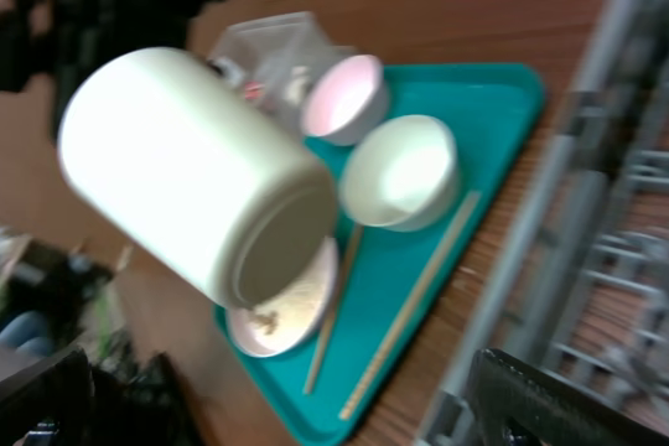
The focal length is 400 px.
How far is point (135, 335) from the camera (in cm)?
76.0
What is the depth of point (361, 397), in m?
0.351
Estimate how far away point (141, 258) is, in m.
0.907
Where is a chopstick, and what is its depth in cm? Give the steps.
Location: (471, 200)
Opposite edges: (344, 419), (476, 191)
Apparent span = √((476 - 344)² + (419 - 191)²) = 263 px
Physical span ≈ 23.8 cm
Depth = focal length · physical span / apparent span = 400 · 23.8 / 263 = 36.2 cm
